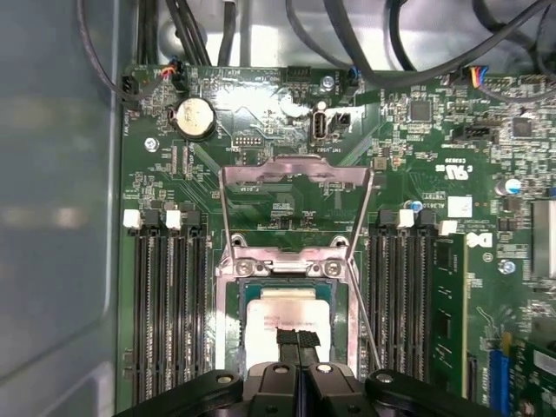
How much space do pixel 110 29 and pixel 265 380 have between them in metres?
0.182

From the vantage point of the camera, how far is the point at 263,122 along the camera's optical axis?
188mm

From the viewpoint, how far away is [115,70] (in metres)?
0.180

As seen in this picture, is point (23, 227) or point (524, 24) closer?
point (23, 227)

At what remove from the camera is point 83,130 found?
15.3 centimetres

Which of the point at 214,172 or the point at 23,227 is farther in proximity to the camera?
the point at 214,172

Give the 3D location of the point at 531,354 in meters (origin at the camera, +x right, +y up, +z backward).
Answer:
(0.122, -0.068, -0.163)

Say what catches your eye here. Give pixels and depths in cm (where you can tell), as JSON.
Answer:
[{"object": "cpu", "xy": [265, 315], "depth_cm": 17.8}, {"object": "thin lever wire", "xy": [356, 288]}, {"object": "green motherboard", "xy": [417, 174], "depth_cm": 19.0}]

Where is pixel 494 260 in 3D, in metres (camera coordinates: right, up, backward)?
(0.121, -0.026, -0.190)

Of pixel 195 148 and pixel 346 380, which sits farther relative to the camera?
pixel 195 148

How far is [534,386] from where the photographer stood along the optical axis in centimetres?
16.1

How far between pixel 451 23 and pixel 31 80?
22.1 centimetres

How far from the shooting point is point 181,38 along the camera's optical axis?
19.9cm

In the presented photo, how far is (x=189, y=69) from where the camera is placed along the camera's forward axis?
0.188 meters

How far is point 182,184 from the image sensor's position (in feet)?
0.612

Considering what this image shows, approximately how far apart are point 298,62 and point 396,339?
0.548ft

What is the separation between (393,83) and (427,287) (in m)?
0.110

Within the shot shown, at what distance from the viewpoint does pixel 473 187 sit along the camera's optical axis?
0.190 m
